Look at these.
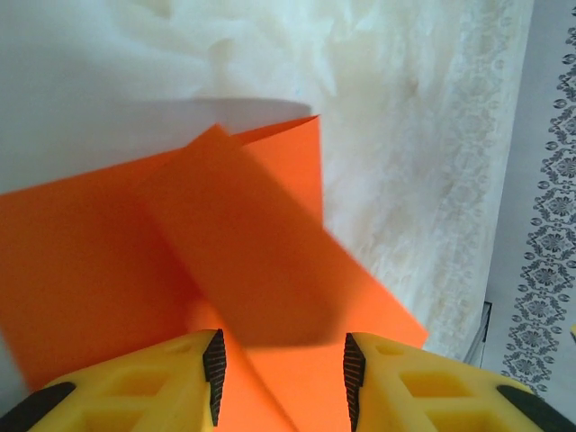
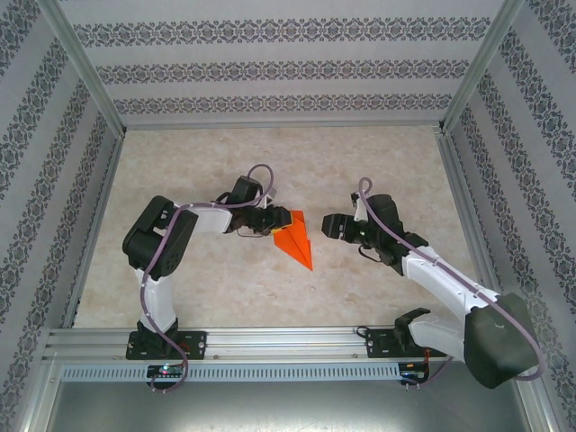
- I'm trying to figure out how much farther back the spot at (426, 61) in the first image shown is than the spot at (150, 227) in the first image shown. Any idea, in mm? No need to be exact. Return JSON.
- {"answer_mm": 113}
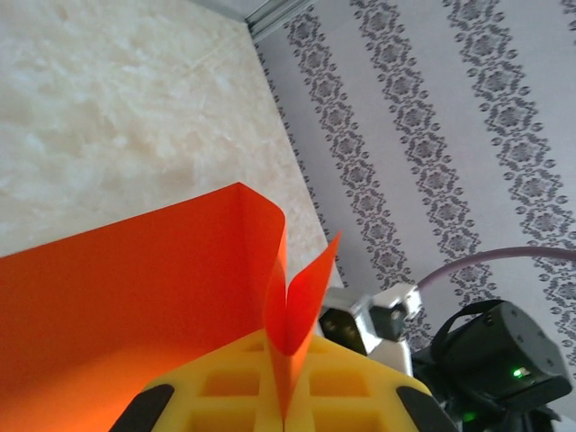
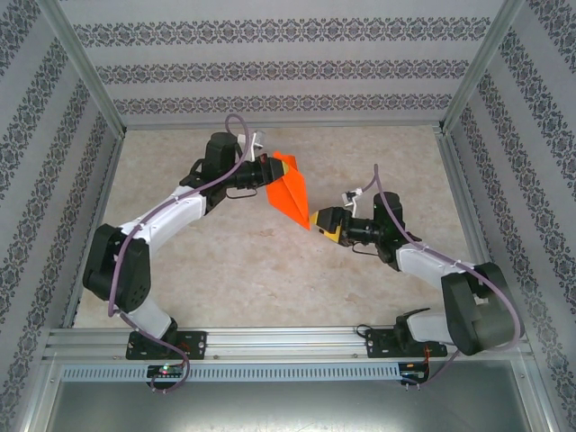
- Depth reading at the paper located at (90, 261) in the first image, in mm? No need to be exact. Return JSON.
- {"answer_mm": 72}
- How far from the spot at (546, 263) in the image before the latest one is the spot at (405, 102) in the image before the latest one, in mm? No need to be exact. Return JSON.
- {"answer_mm": 358}
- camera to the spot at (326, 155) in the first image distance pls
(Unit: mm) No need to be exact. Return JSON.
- {"answer_mm": 133}
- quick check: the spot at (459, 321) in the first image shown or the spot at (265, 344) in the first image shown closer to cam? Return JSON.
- {"answer": "spot at (265, 344) in the first image shown"}
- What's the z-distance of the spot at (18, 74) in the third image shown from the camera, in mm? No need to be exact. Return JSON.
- {"answer_mm": 287}
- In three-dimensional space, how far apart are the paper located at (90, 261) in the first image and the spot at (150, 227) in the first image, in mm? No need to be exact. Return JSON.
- {"answer_mm": 15}
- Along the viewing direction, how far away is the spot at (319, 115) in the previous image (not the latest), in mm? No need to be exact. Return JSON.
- {"answer_mm": 709}
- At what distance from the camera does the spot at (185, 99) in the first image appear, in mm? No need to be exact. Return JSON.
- {"answer_mm": 83}
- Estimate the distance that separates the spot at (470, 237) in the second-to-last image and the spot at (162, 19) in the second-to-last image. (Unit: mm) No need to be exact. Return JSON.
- {"answer_mm": 594}
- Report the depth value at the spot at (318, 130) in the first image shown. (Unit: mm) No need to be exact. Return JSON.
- {"answer_mm": 123}
